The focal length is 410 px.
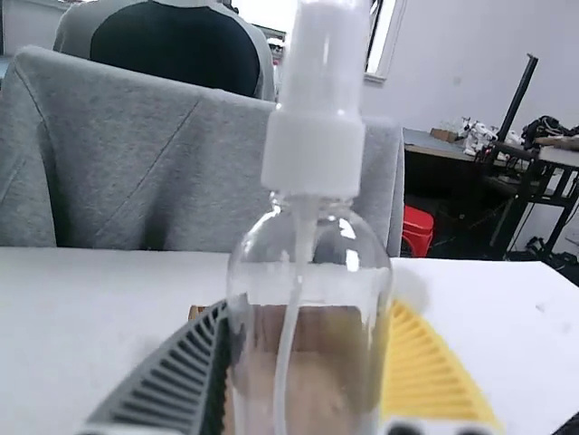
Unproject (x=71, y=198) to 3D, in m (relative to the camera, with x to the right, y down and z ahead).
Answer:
(-0.231, -0.020, 0.431)

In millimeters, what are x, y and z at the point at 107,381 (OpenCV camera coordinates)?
(-133, 118, 296)

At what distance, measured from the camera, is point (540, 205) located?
1710 millimetres

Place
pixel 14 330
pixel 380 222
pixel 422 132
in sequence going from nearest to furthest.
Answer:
pixel 14 330, pixel 380 222, pixel 422 132

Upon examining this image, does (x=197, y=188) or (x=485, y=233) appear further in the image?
(x=485, y=233)

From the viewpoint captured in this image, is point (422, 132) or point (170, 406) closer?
point (170, 406)

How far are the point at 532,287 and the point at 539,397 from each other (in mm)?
248

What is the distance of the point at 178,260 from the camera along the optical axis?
1.515ft

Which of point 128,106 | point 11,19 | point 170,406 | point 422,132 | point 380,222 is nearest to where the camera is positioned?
point 170,406

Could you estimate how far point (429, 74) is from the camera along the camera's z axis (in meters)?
2.23

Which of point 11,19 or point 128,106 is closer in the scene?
point 128,106

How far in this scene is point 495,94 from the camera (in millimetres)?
2297

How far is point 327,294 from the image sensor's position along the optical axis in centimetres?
9.5

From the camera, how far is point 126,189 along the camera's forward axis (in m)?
0.43

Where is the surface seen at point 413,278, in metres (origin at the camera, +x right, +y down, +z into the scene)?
(0.162, 0.079, 0.536)

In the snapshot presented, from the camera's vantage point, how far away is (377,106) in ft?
7.48

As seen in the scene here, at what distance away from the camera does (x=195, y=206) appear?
45.6cm

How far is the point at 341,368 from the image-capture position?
97 mm

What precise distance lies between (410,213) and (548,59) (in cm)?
139.8

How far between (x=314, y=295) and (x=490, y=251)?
185.2cm

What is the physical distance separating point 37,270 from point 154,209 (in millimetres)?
125

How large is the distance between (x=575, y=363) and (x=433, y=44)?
2.10m

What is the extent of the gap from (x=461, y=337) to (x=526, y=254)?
156.2cm
